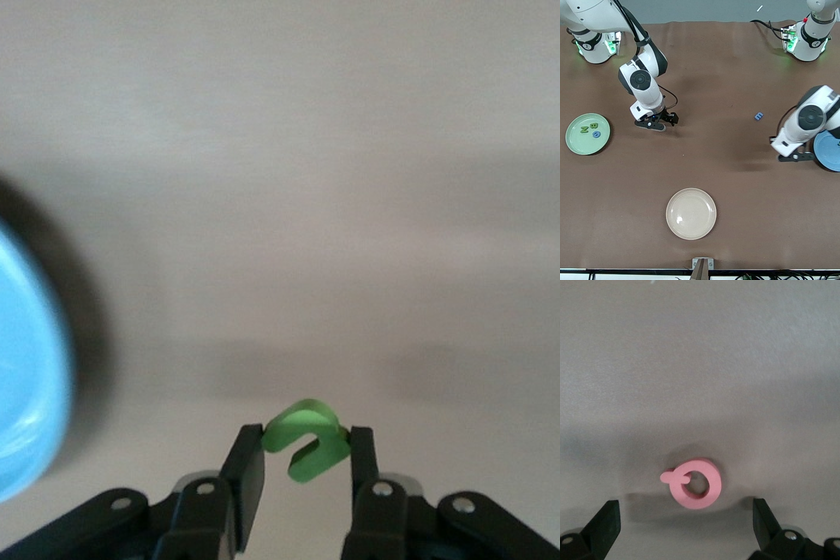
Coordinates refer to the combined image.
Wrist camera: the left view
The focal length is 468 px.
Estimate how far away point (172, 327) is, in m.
0.24
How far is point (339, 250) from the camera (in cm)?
21.8
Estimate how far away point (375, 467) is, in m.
0.13
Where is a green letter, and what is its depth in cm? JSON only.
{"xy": [301, 423], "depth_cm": 14.8}
